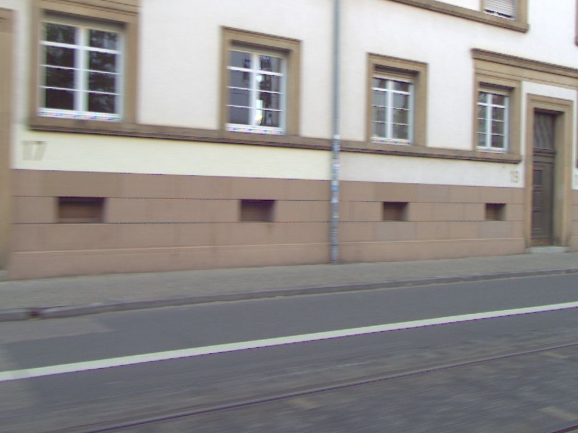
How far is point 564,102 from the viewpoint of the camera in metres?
16.8

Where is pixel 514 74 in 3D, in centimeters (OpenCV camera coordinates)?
(565, -347, 1563)

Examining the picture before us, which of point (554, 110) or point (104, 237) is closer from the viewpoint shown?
point (104, 237)

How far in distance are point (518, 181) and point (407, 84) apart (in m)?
4.27

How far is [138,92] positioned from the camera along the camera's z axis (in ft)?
33.1

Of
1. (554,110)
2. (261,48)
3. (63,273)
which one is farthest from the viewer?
(554,110)

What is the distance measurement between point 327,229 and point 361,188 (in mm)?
1201

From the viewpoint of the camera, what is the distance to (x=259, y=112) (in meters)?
14.1

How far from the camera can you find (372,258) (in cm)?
1290

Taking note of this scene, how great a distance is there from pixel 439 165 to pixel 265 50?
5.06 meters

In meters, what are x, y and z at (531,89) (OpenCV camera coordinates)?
(6.26, -3.19, 16.06)

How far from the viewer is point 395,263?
40.1 ft

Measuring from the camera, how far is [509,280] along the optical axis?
37.1 ft

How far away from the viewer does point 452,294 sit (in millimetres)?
9381

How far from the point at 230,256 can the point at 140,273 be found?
6.20 ft

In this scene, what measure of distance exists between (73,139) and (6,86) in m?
1.25

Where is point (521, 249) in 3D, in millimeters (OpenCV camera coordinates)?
(5797, 782, 15745)

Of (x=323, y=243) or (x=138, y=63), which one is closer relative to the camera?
(x=138, y=63)

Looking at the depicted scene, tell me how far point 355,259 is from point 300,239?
135 centimetres

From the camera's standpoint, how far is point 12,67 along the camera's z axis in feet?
29.1

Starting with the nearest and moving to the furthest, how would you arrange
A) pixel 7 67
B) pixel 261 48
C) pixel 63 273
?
pixel 7 67 → pixel 63 273 → pixel 261 48

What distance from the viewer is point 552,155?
1701cm

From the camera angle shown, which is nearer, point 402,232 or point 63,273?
point 63,273
